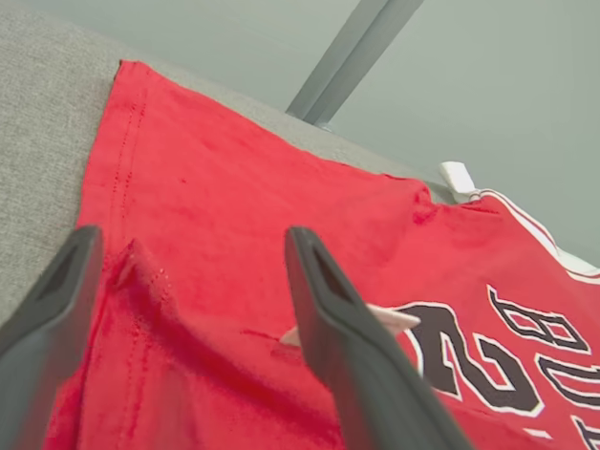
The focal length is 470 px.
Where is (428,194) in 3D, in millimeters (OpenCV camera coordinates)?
(73, -18, 304)

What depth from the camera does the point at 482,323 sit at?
0.253m

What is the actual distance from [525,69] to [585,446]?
0.542m

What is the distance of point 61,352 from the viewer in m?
0.075

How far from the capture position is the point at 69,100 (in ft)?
0.640

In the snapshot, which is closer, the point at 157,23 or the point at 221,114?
the point at 221,114

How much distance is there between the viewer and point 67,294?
80 mm

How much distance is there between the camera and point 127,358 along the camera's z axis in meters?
0.126

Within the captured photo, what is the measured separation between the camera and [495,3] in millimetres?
608

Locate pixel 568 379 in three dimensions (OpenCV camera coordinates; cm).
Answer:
(12.7, 7.5, 26.3)

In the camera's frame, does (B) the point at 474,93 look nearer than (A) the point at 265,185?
No

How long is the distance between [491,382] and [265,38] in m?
0.477

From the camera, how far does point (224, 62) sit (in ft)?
1.918

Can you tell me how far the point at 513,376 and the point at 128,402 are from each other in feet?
0.595

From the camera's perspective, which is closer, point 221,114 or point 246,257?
point 246,257

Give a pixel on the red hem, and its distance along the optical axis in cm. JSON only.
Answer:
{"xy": [141, 345], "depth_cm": 13.2}

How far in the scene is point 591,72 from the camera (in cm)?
68.2

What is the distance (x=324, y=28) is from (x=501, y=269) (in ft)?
1.323
